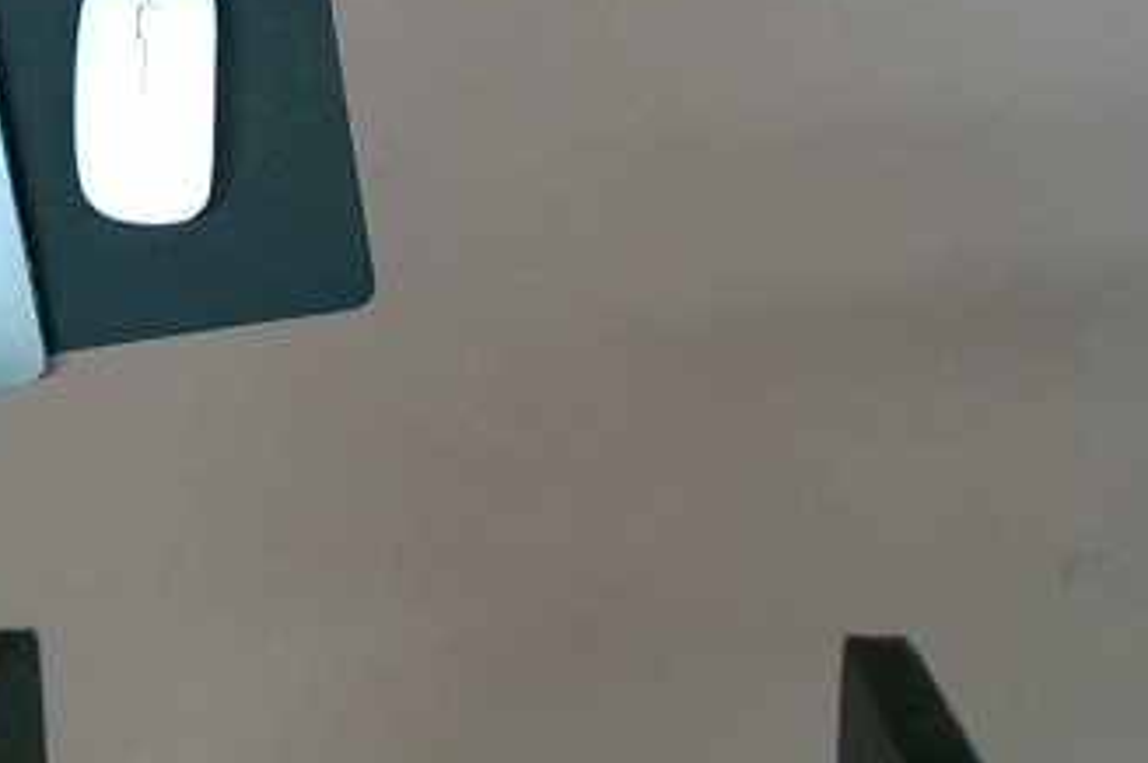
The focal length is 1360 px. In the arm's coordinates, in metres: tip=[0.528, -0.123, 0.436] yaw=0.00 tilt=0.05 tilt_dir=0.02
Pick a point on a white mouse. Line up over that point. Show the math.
White mouse: at (145, 71)
Where the gripper would land: (450, 248)
Gap right in the image ≈ -0.126 m
Gap up in the image ≈ 0.081 m
Image right, in the arm's axes = (cos(yaw), sin(yaw)) = (cos(0.00), sin(0.00)) = (1.000, 0.000)
Image up, in the arm's axes = (-sin(yaw), cos(yaw)) = (0.000, 1.000)
Move = gap right * image right + gap up * image up = -0.126 * (1.000, 0.000) + 0.081 * (0.000, 1.000) = (-0.126, 0.081) m
Target = tip + move = (0.528, -0.123) + (-0.126, 0.081) = (0.402, -0.042) m
Distance to move = sqrt((-0.126)^2 + 0.081^2) = 0.150 m
Lined up already (within 0.02 m)? 0.150 >= 0.02, so no
